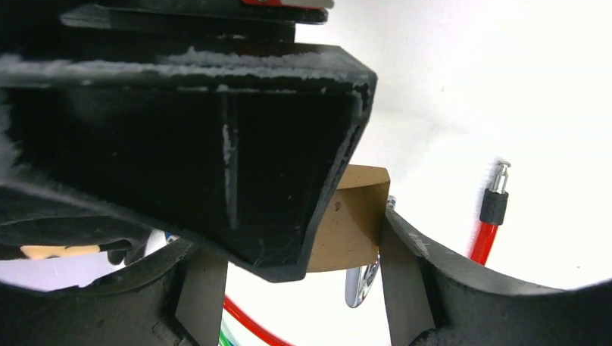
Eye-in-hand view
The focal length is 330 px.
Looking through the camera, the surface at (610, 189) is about 8 inches away.
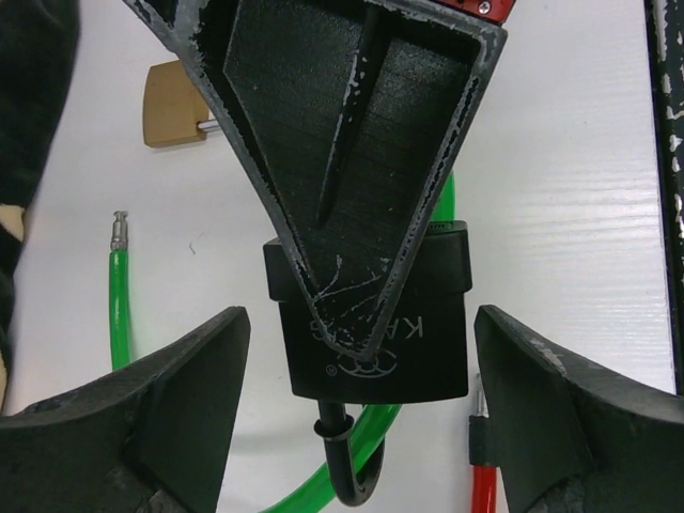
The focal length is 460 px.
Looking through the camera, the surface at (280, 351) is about 12 inches away.
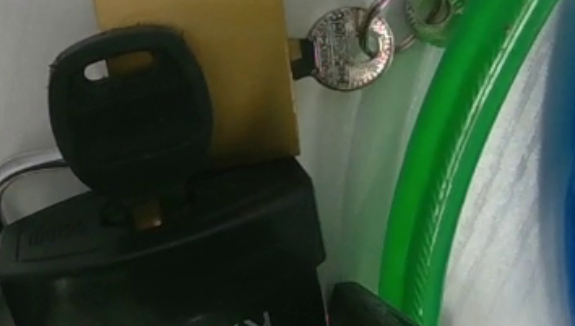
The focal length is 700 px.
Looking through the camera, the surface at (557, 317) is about 6 inches away.
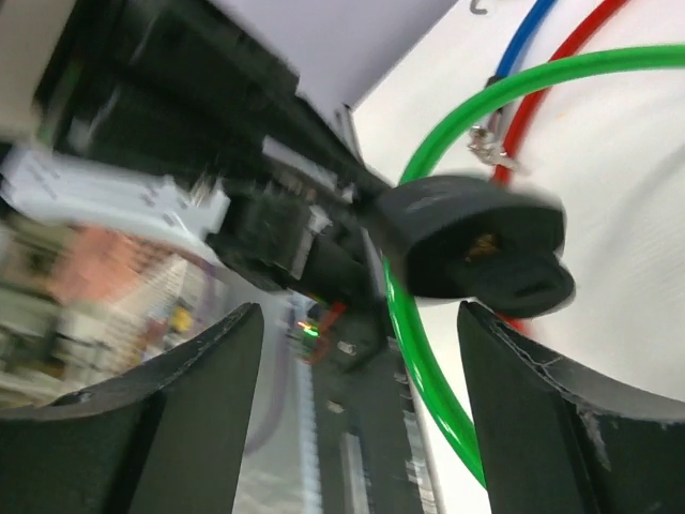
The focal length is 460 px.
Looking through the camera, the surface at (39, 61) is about 5 inches away.
